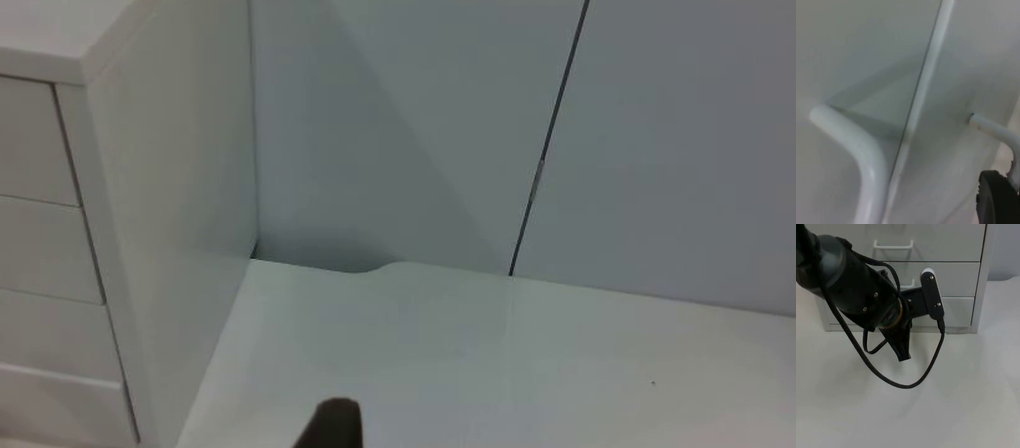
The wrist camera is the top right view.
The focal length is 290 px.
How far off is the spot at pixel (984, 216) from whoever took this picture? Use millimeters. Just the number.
109
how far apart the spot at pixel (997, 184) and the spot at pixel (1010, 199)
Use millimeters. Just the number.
11
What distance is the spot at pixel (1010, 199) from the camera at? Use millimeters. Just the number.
96
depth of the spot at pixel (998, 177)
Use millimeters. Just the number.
115
